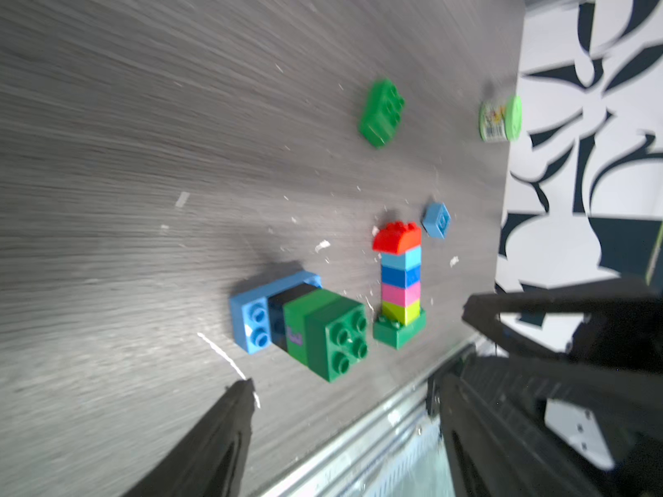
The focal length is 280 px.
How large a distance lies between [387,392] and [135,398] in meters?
0.28

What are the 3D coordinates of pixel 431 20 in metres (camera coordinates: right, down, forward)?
(0.119, -0.255, 0.319)

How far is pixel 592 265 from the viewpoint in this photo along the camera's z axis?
1.968ft

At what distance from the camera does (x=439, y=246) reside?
16.16 inches

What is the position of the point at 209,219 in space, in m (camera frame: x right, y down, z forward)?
(-0.073, -0.017, 0.169)

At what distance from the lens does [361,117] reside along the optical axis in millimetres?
252

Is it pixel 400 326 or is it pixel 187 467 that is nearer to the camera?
pixel 187 467

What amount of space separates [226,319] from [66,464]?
0.09m

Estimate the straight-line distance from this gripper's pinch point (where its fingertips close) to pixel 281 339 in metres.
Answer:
0.09

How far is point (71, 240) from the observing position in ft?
0.42

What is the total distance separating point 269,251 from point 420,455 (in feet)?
1.38

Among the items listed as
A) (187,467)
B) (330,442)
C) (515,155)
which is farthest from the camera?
(515,155)

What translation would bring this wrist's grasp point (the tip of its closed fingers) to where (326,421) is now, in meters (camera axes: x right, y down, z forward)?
(-0.008, 0.106, 0.173)

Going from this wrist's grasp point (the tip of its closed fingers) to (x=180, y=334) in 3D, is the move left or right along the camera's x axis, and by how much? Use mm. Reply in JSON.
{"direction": "left", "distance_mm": 91}

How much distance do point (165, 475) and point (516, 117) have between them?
1.934 ft

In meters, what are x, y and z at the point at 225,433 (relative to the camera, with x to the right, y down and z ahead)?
(-0.031, 0.052, 0.086)

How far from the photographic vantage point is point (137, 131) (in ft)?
0.46

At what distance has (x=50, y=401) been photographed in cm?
13.1

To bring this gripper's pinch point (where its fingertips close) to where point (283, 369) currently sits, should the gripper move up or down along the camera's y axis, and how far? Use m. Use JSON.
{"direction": "down", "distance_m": 0.042}

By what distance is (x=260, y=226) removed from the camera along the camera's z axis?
193mm

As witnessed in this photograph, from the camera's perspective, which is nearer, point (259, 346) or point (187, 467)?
point (187, 467)

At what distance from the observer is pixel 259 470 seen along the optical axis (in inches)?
8.65

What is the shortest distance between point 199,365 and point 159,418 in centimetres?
3.0

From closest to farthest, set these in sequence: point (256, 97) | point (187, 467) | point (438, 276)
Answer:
point (187, 467), point (256, 97), point (438, 276)

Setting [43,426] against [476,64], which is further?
[476,64]

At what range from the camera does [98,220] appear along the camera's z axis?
134 millimetres
